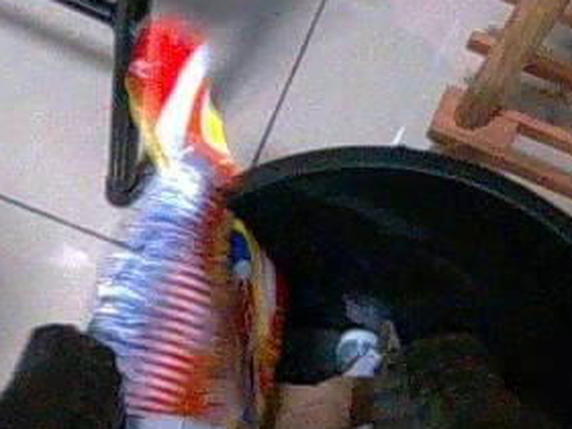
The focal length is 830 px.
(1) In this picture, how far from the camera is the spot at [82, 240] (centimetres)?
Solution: Roughly 61.0 centimetres from the viewpoint.
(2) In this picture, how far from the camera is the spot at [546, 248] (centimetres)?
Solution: Roughly 37.0 centimetres from the viewpoint.
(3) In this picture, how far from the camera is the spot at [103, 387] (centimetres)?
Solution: Roughly 8.8 centimetres from the viewpoint.
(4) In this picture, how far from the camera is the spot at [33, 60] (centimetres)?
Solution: Roughly 65.4 centimetres from the viewpoint.
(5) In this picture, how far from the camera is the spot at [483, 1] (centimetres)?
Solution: Roughly 70.6 centimetres from the viewpoint.
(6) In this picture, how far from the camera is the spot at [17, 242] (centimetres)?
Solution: Roughly 60.6 centimetres from the viewpoint.
